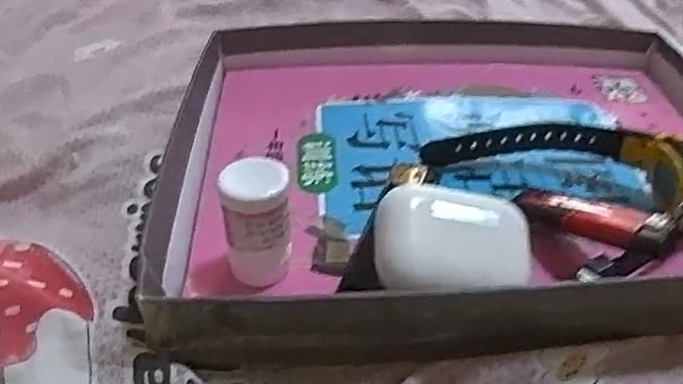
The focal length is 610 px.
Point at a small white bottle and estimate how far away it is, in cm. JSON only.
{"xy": [252, 218], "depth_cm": 21.8}
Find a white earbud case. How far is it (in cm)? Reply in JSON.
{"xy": [450, 237], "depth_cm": 21.1}
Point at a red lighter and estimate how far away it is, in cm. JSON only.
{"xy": [577, 218], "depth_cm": 24.0}
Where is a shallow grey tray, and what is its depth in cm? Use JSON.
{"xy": [467, 320], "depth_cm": 21.6}
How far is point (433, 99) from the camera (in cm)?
34.5
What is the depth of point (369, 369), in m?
0.225
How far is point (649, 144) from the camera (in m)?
0.266
